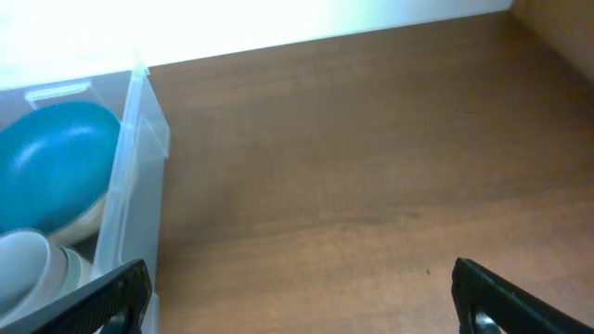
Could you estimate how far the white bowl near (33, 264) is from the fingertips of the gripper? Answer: 289 mm
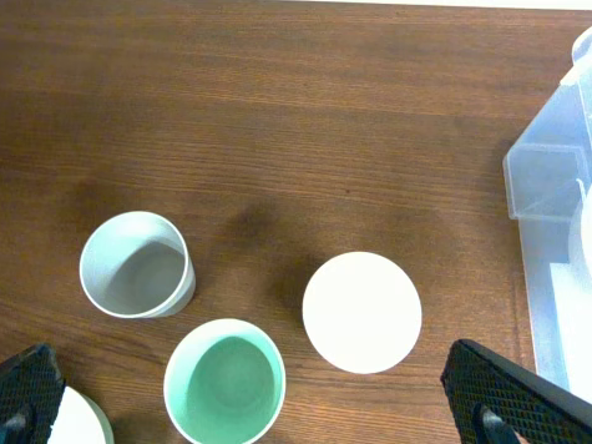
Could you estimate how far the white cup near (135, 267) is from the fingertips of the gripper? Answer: 286 mm
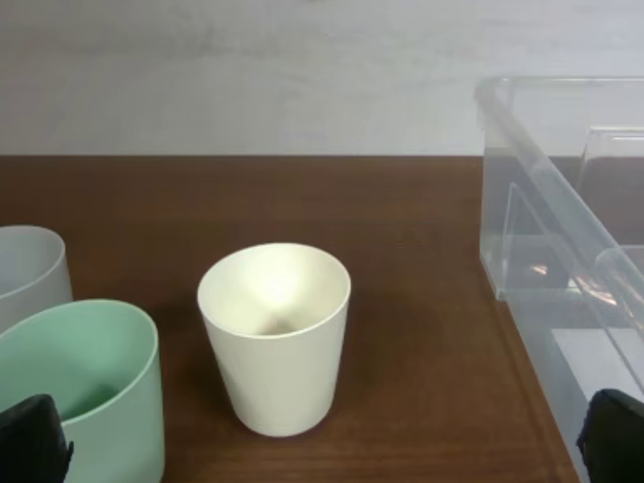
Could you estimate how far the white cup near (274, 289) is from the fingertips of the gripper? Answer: 222 mm
